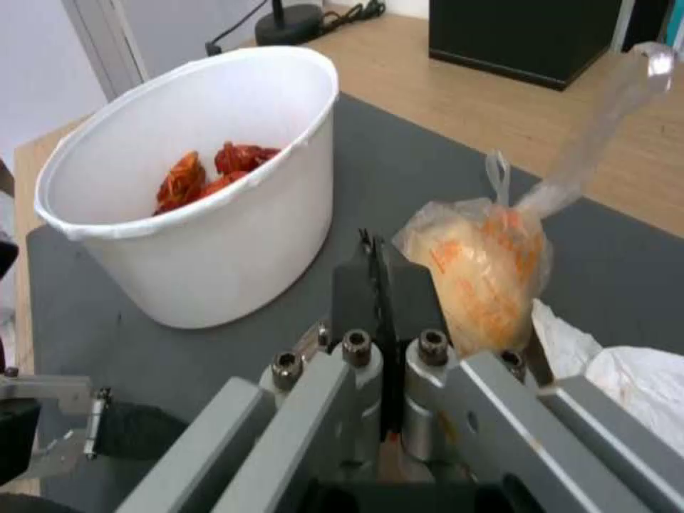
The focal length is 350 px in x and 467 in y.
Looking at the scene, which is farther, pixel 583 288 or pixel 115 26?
pixel 115 26

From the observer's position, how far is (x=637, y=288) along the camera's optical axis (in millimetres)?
226

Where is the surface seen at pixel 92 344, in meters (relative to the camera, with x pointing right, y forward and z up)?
(-0.202, 0.278, -0.053)

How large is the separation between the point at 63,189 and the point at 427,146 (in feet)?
1.071

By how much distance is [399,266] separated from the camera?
0.122 m

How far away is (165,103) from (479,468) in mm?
383

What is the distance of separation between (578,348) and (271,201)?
0.612ft

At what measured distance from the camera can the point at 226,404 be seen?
0.073 meters

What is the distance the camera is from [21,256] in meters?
0.366

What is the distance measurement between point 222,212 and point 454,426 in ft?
0.540

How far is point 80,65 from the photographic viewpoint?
81.5 centimetres

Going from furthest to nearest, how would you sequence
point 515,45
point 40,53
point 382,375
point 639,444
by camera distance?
point 40,53
point 515,45
point 382,375
point 639,444

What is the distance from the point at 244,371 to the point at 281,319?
39mm

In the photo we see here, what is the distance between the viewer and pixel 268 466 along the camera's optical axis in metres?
0.061

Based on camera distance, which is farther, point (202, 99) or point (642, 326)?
point (202, 99)

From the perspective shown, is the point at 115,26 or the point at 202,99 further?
the point at 115,26

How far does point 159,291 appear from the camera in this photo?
0.762 ft

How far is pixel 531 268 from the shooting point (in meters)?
0.196

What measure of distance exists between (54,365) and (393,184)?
0.308 metres

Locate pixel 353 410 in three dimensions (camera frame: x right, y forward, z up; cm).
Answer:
(0.2, 8.6, -2.8)

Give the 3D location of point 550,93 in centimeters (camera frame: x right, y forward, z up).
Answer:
(24.4, 40.9, 14.4)

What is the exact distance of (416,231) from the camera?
209 millimetres

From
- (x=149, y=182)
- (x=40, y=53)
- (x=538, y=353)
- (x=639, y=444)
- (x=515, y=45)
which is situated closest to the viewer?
(x=639, y=444)
